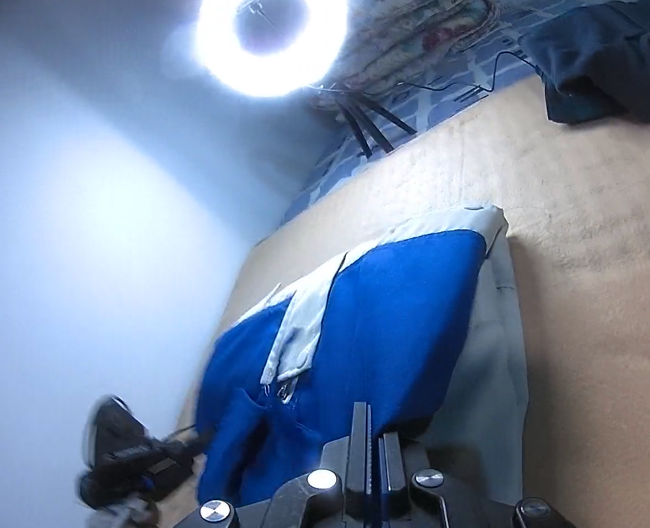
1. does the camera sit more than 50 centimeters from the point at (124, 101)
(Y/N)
Y.
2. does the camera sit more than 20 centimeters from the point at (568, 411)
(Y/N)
N.
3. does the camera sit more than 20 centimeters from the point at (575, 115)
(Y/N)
Y.
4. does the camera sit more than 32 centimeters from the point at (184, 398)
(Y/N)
Y.
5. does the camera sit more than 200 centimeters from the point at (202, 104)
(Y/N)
N.
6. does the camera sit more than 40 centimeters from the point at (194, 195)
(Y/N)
Y.
